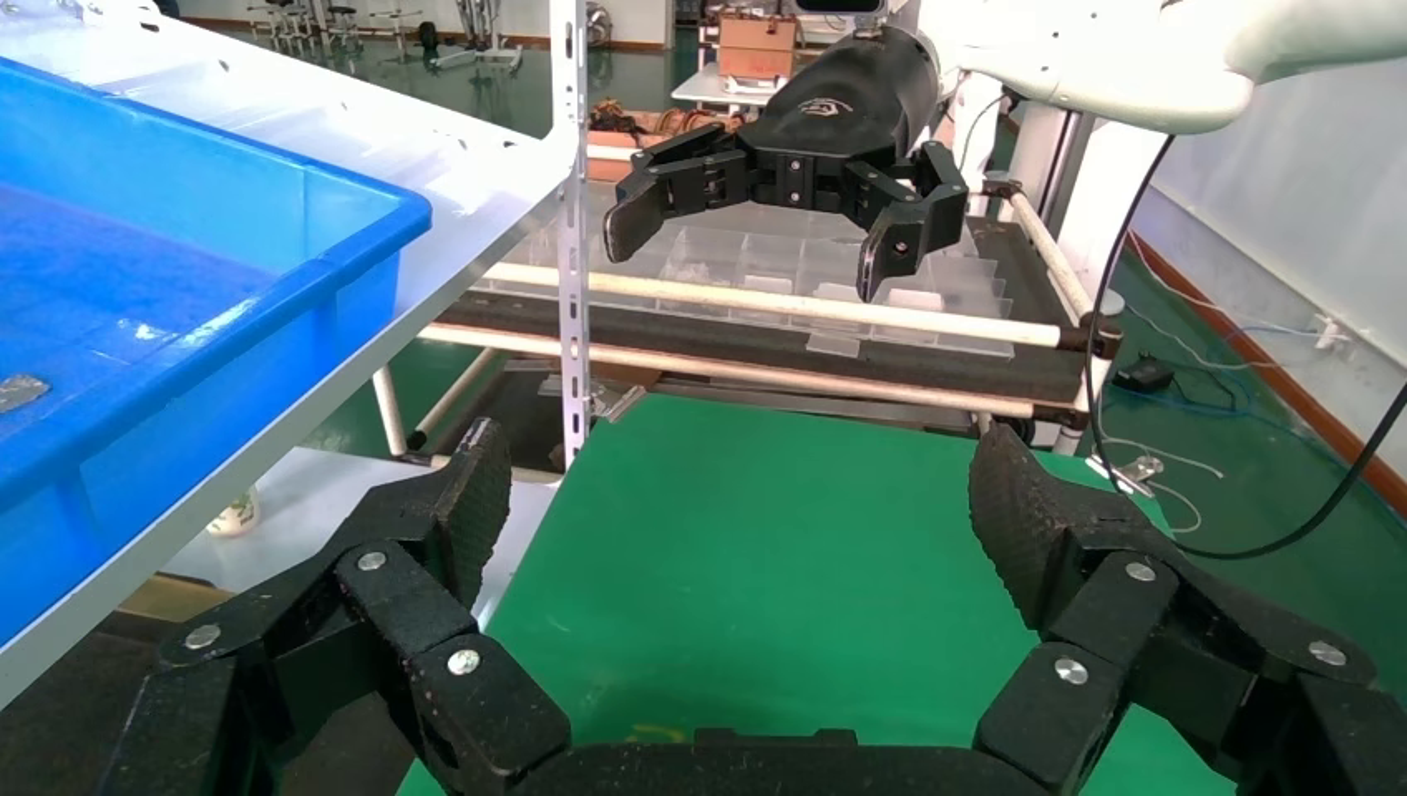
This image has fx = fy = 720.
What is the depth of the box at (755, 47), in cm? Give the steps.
Real size ≈ 35.0 cm
Edge pixels: (720, 47), (793, 49)
Size in pixels = √((793 - 720)² + (49 - 47)²) = 73 px
Depth = focal length × real size / size in pixels = 720 × 35.0 / 73 = 345.2 cm
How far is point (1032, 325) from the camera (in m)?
0.920
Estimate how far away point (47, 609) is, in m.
0.222
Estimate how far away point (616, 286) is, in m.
0.998
